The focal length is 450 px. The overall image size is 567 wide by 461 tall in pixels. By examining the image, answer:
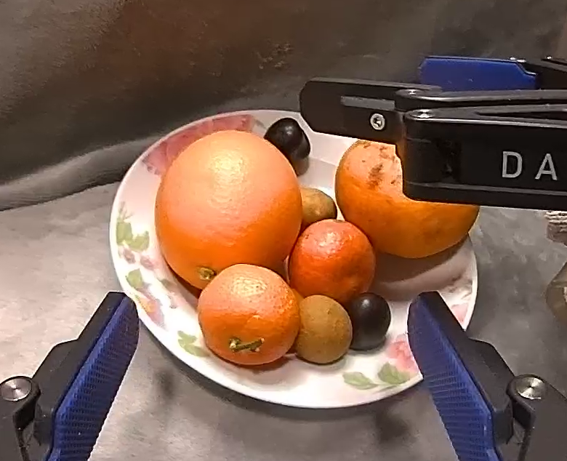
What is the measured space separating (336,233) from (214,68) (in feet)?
0.39

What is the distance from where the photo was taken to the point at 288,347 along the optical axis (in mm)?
160

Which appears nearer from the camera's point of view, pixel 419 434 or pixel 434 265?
pixel 419 434

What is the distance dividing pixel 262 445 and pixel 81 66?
0.19 m

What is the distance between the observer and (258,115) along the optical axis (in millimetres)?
259

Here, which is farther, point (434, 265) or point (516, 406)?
point (434, 265)

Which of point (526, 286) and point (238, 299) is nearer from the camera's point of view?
point (238, 299)

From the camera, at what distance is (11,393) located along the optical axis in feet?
0.25

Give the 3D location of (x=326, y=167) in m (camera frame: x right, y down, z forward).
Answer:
(0.026, -0.037, 0.262)

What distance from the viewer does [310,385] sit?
16.2 centimetres

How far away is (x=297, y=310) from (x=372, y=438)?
69mm

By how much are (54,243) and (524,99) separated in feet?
0.69

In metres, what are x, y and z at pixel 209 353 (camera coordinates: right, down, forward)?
(-0.027, 0.047, 0.162)

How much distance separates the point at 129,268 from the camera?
175mm

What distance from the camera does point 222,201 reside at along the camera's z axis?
170 mm

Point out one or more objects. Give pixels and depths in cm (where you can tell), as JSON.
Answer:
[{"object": "dark plum", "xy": [287, 141]}, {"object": "large orange", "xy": [228, 206], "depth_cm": 17.0}, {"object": "mandarin", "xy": [248, 315], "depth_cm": 14.8}, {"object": "flowered plate", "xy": [394, 371], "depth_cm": 17.0}]

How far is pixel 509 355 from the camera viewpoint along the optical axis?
8.21 inches

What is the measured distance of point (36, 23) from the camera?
161 mm
